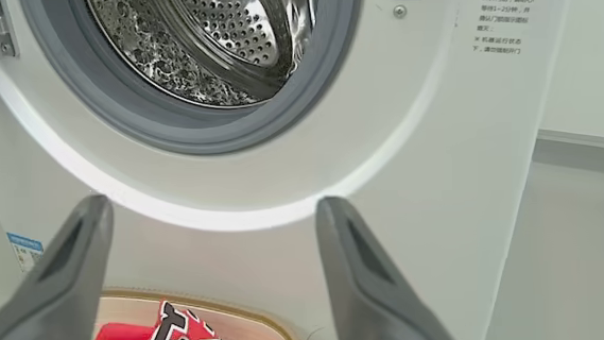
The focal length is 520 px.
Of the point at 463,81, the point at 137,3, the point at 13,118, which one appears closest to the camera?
the point at 463,81

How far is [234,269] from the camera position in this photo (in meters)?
0.518

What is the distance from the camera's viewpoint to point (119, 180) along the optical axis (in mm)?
528

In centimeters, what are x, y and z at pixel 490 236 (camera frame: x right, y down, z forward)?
(13.5, 4.9, 42.0)

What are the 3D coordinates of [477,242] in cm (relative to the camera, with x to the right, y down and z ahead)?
(12.8, 5.5, 42.7)

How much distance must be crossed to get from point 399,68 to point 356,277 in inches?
12.59

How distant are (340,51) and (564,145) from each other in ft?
2.755

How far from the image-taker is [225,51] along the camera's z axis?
772 mm

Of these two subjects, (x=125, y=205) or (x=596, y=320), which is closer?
(x=125, y=205)

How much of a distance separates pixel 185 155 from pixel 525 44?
0.946 ft

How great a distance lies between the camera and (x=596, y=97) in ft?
3.140

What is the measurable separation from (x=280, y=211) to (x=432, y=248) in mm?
128

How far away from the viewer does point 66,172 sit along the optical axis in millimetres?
523

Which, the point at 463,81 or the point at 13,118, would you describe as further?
the point at 13,118

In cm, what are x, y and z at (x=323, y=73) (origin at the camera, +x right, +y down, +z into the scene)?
(1.4, -7.1, 40.0)

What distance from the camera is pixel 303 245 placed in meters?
0.476

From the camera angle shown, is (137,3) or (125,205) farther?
(137,3)

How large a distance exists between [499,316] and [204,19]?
0.555 m

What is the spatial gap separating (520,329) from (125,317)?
47.7 centimetres

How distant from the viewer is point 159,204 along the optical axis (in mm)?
523

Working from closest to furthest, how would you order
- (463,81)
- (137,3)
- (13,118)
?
(463,81) < (13,118) < (137,3)

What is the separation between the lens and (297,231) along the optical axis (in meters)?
0.468

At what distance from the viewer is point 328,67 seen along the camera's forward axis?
0.397 m
